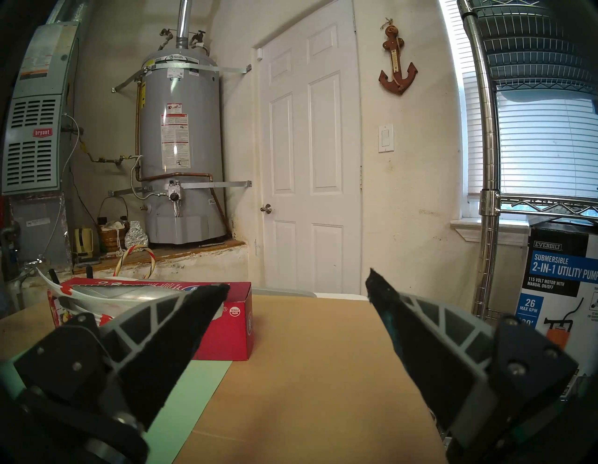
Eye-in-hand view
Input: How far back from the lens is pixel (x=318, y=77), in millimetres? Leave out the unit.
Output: 1183
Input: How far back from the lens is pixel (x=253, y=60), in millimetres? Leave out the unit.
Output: 1540
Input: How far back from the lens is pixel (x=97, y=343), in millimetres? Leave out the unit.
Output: 50
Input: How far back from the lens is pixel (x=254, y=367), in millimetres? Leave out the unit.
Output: 246
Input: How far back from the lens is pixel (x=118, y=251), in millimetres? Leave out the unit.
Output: 1380
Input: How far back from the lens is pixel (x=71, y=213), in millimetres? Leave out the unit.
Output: 1363
